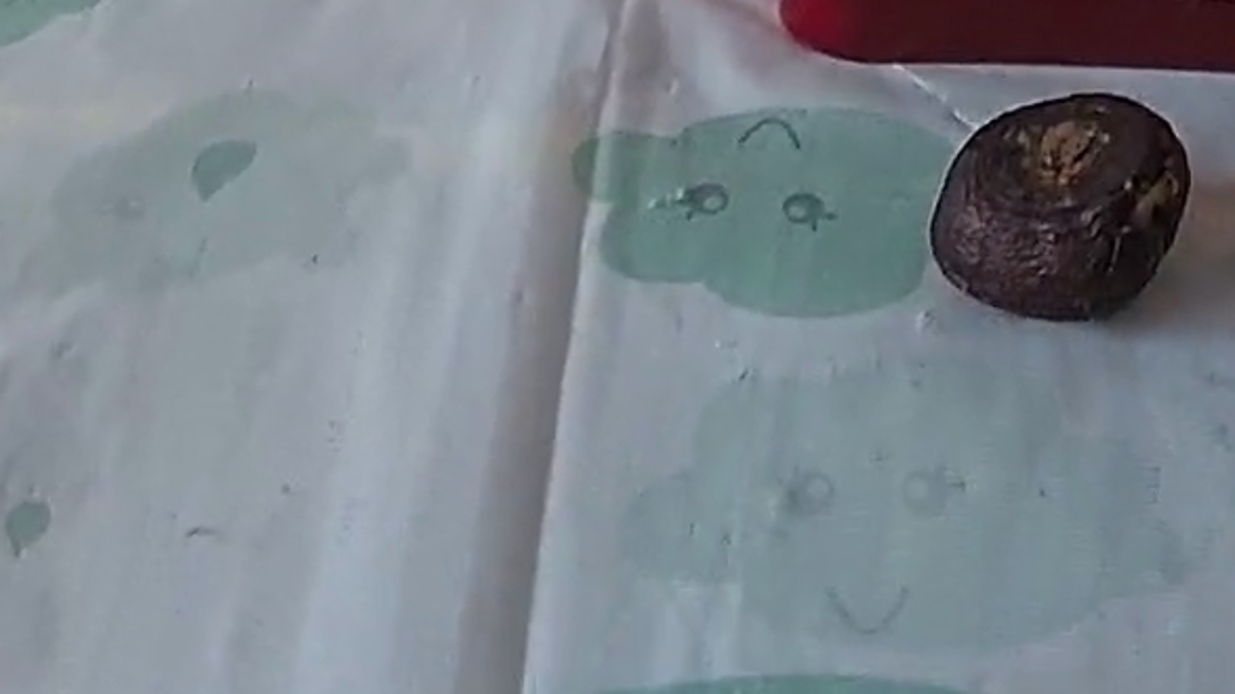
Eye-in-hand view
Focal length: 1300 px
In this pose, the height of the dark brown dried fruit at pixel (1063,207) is 24 mm.
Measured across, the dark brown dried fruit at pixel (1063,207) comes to 31 mm.
